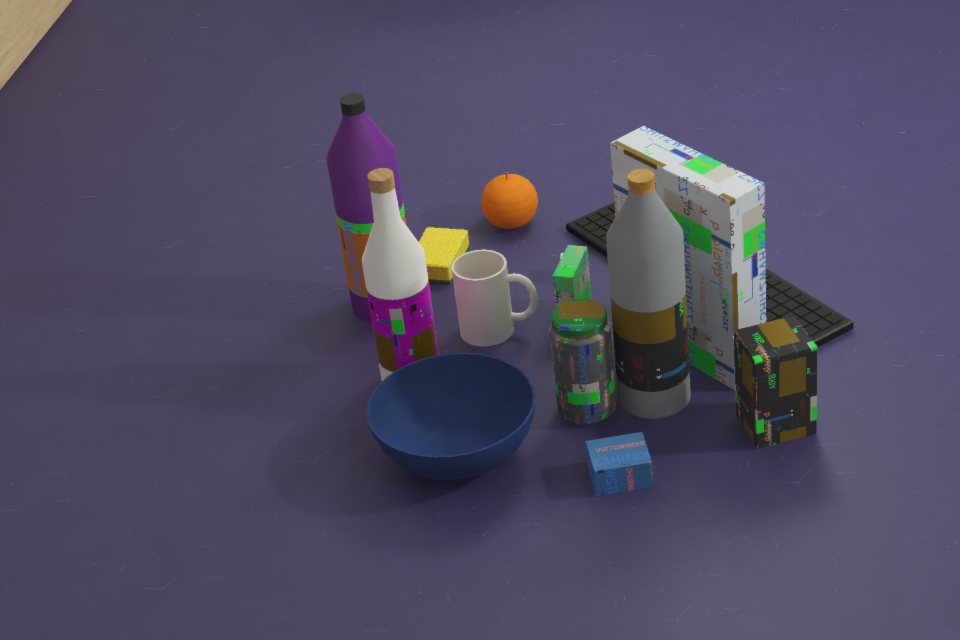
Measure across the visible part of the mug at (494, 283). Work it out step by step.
Physical span ~ 11.8 cm
Edge pixels: (490, 250), (502, 341)
Apparent span = sqrt((502 - 490)**2 + (341 - 250)**2) = 92 px
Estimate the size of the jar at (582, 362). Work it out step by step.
Physical span ~ 15.3 cm
Edge pixels: (577, 299), (587, 424)
Apparent span = sqrt((587 - 577)**2 + (424 - 299)**2) = 125 px
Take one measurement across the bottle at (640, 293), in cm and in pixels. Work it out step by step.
Physical span ~ 8.6 cm
Edge pixels: (610, 295), (685, 291)
Apparent span = sqrt((685 - 610)**2 + (295 - 291)**2) = 75 px
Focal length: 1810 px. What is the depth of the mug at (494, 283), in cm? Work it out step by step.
Depth = focal length * physical span / apparent span = 1810 * 11.8 / 92 = 232.2 cm
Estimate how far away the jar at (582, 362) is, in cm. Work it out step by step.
Depth = focal length * physical span / apparent span = 1810 * 15.3 / 125 = 221.5 cm
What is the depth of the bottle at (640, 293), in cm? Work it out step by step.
Depth = focal length * physical span / apparent span = 1810 * 8.6 / 75 = 207.5 cm
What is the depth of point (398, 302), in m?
2.161
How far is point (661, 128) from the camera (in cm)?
273.5
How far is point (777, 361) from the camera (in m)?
2.032
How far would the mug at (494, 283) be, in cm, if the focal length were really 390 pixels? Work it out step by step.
Depth = focal length * physical span / apparent span = 390 * 11.8 / 92 = 50.0 cm
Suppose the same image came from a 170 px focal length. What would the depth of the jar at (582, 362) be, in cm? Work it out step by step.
Depth = focal length * physical span / apparent span = 170 * 15.3 / 125 = 20.8 cm
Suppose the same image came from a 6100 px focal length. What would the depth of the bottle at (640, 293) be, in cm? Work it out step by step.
Depth = focal length * physical span / apparent span = 6100 * 8.6 / 75 = 699.5 cm
